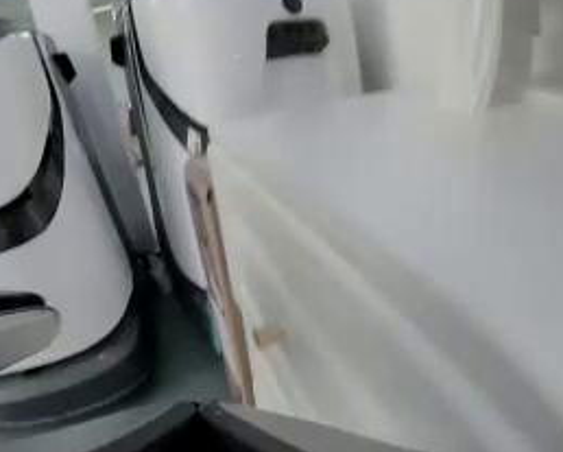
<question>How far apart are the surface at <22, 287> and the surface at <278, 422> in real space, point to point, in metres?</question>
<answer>0.746</answer>
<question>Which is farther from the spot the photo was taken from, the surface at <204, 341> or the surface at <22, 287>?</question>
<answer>surface at <204, 341></answer>
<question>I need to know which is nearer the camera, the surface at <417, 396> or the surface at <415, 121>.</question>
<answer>surface at <417, 396></answer>
